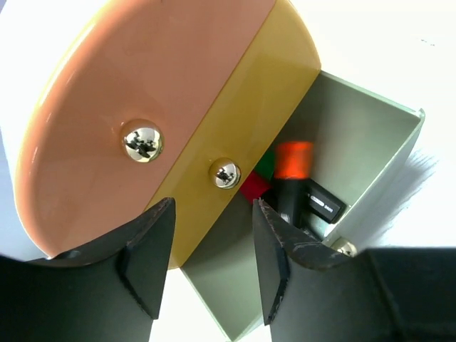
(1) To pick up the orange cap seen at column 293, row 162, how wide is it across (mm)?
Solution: Close to 33 mm.
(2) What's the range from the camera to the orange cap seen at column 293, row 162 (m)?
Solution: It's about 0.262 m away.
